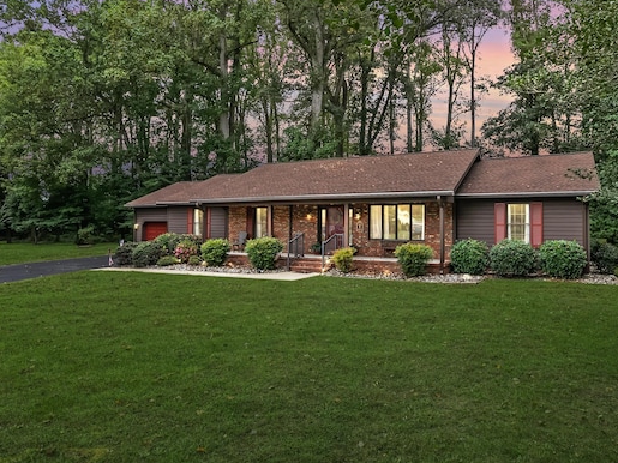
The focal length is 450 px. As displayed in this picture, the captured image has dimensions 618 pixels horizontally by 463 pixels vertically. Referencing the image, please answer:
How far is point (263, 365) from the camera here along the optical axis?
20.1 feet

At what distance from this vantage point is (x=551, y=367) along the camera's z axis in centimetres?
574

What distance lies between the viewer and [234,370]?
19.6 ft

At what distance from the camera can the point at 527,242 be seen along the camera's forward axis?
47.1 ft

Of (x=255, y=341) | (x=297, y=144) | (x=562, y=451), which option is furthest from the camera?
(x=297, y=144)

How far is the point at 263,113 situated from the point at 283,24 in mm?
9117

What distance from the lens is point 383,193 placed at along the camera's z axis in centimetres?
1544

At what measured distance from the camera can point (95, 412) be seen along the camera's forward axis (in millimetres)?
4760

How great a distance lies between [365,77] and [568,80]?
29.2 meters

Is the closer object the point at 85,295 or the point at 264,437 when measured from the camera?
the point at 264,437

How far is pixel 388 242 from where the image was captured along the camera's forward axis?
56.1ft

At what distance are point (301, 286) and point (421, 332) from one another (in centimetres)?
572

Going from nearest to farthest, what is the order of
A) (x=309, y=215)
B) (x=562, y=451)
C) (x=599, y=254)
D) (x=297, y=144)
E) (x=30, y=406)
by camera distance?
(x=562, y=451), (x=30, y=406), (x=599, y=254), (x=309, y=215), (x=297, y=144)

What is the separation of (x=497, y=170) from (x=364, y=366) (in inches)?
521

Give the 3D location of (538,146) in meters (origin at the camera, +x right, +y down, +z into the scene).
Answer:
(14.86, -5.48, 27.83)

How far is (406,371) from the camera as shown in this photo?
5.77m

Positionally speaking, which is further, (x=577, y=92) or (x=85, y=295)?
(x=85, y=295)

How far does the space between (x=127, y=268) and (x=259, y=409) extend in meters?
15.1

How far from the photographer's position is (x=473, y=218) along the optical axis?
15.5m

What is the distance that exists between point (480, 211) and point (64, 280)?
14.0 metres

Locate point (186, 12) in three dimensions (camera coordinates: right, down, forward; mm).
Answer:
(-8132, -14657, 29919)

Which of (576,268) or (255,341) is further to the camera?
(576,268)

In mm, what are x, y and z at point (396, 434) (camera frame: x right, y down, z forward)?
(802, 1841, 4080)
